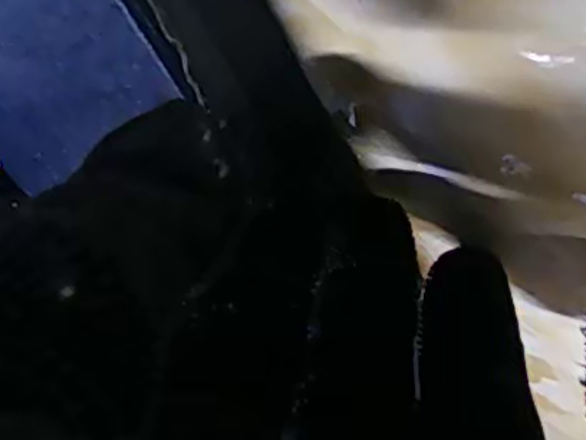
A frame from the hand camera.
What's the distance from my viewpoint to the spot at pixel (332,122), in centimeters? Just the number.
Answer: 15.4
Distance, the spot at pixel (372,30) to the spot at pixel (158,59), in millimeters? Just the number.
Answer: 37
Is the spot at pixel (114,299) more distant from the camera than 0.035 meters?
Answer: Yes.
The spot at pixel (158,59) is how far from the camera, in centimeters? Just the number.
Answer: 13.1
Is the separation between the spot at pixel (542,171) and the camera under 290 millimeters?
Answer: Yes.
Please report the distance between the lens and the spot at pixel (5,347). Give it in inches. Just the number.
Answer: 2.7
